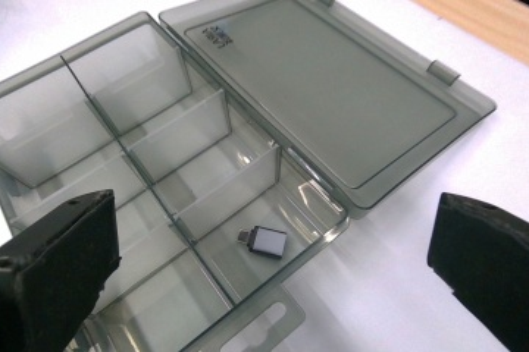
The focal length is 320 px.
> Checking: how far is the small grey adapter plug located at column 263, row 239 from the box located at column 152, row 62, in meters?
0.126
> what length is the small grey adapter plug located at column 263, row 239
Answer in meters.
0.025
> distance from camera to the box located at column 152, row 62, in meters?
0.196
> Checking: how far is the small grey adapter plug located at column 263, row 239 from my camera right now, in meters?
0.176
> Please check if the small grey adapter plug located at column 263, row 239's width goes beyond 0.03 m. Answer yes or no.
no
